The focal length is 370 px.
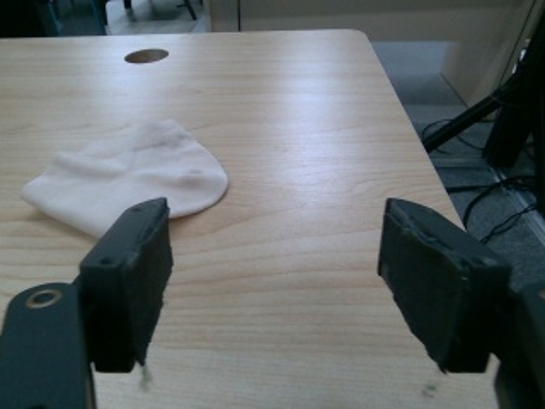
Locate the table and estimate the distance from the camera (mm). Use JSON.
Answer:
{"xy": [295, 109], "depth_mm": 298}

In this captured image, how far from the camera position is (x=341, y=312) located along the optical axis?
0.513 feet

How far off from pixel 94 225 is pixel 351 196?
14.3 centimetres

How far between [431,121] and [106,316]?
5.805 ft

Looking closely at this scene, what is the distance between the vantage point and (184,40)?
0.449 meters

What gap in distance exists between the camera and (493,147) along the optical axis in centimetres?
136.4

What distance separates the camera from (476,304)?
68mm

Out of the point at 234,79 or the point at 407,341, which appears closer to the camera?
the point at 407,341

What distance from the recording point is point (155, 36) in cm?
46.6

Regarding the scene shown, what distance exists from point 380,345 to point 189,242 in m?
0.099

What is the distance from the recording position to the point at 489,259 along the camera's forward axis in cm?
6.8

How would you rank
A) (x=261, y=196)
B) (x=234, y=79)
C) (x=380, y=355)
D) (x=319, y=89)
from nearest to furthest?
(x=380, y=355)
(x=261, y=196)
(x=319, y=89)
(x=234, y=79)

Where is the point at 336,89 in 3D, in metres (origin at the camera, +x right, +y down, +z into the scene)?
(0.055, -0.100, 0.328)

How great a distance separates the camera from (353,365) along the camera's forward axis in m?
0.139

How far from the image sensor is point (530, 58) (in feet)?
3.666

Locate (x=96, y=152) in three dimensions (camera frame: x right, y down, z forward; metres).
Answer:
(-0.124, -0.036, 0.251)

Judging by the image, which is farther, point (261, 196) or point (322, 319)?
point (261, 196)

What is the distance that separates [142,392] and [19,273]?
0.305ft
